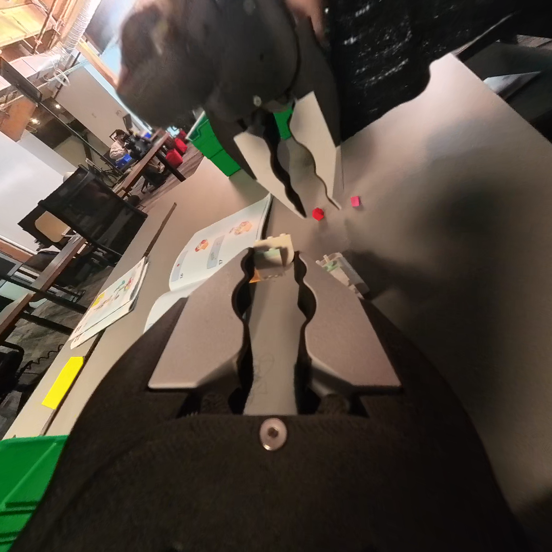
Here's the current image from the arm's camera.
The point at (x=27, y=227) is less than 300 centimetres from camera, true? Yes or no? Yes.
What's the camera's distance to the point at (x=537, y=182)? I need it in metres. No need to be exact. Estimated at 0.15 metres.
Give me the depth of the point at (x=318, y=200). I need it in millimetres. That's 269 millimetres.
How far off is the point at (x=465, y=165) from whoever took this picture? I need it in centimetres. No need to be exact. Around 18 centimetres.
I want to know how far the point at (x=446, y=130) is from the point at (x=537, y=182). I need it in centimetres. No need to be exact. roughly 10 centimetres
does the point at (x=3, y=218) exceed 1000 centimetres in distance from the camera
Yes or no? No.
